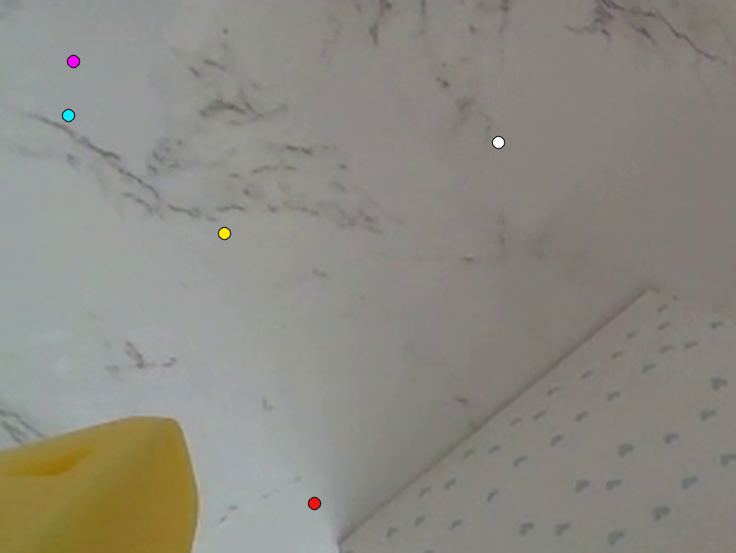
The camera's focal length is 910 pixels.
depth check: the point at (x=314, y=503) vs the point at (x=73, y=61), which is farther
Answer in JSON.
{"value": "point at (x=314, y=503)"}

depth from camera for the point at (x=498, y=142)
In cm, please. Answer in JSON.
{"value_cm": 23.7}

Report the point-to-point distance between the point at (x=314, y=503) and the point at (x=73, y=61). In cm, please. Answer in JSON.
{"value_cm": 12.2}

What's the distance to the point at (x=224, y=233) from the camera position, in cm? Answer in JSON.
{"value_cm": 22.3}

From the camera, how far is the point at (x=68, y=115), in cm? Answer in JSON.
{"value_cm": 21.0}

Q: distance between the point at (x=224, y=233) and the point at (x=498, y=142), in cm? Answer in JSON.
{"value_cm": 7.4}

